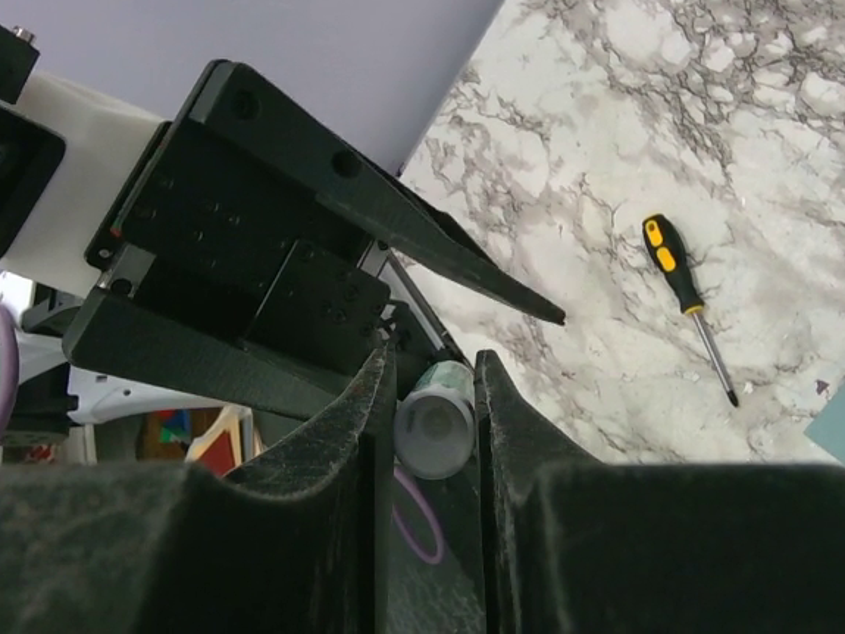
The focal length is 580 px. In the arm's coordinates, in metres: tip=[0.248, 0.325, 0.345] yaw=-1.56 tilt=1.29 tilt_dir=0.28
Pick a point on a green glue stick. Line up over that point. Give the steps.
Green glue stick: pixel (434, 427)
Going straight down, the gripper lands at: (805, 424)
Error right in the picture: about 0.008 m, ignoring height (the point only appears left of the landing spot because of the viewpoint)
Error up in the picture: about -0.018 m
Picture right, in the arm's axes = (cos(yaw), sin(yaw)) = (cos(-1.56), sin(-1.56)) = (0.011, -1.000)
Picture up, in the arm's axes = (-sin(yaw), cos(yaw)) = (1.000, 0.011)
Move = error right * picture right + error up * picture up = 0.008 * (0.011, -1.000) + (-0.018) * (1.000, 0.011) = (-0.018, -0.008) m
Goal = tip + move = (0.248, 0.325) + (-0.018, -0.008) = (0.230, 0.317) m
Distance to move = sqrt((-0.018)^2 + (-0.008)^2) = 0.01970 m
Lined up before the move (within 0.02 m)? 0.01970 < 0.02, so yes
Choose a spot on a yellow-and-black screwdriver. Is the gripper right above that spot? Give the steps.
Yellow-and-black screwdriver: pixel (684, 283)
Going straight down, the gripper lands at: (805, 424)
Error right in the picture: about -0.061 m
Error up in the picture: about 0.108 m
Picture right, in the arm's axes = (cos(yaw), sin(yaw)) = (cos(-1.56), sin(-1.56)) = (0.011, -1.000)
Picture up, in the arm's axes = (-sin(yaw), cos(yaw)) = (1.000, 0.011)
Move = error right * picture right + error up * picture up = -0.061 * (0.011, -1.000) + 0.108 * (1.000, 0.011) = (0.107, 0.062) m
Goal = tip + move = (0.248, 0.325) + (0.107, 0.062) = (0.355, 0.387) m
Distance to move = sqrt(0.107^2 + 0.062^2) = 0.124 m
Lined up (within 0.02 m)? 0.124 >= 0.02, so no
